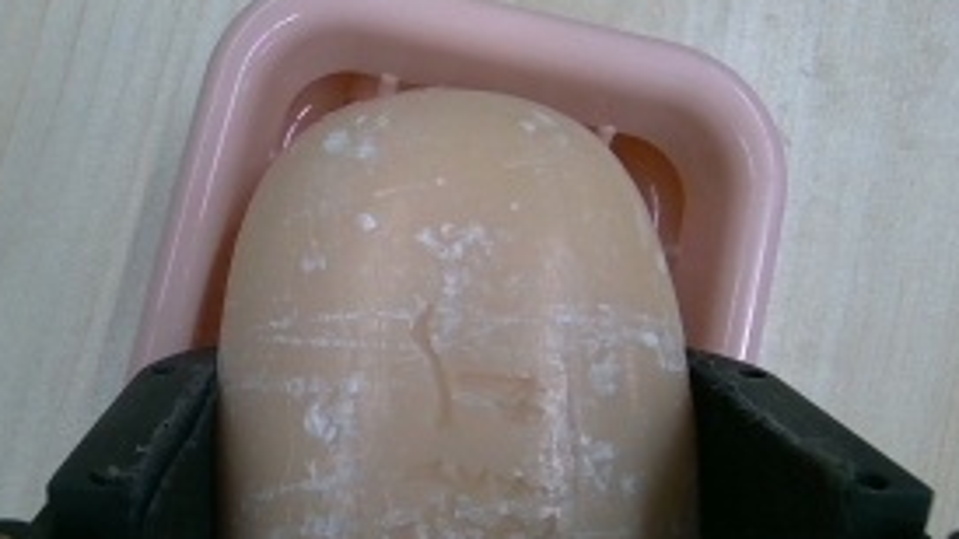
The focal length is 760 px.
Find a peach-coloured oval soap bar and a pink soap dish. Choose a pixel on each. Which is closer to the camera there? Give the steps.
Peach-coloured oval soap bar: pixel (460, 498), depth ≈ 7.3 cm
Pink soap dish: pixel (348, 36), depth ≈ 11.4 cm
Depths: 7.3 < 11.4
Closer to the camera: peach-coloured oval soap bar
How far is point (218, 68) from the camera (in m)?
0.111
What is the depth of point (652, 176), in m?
0.121
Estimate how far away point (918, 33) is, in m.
0.142
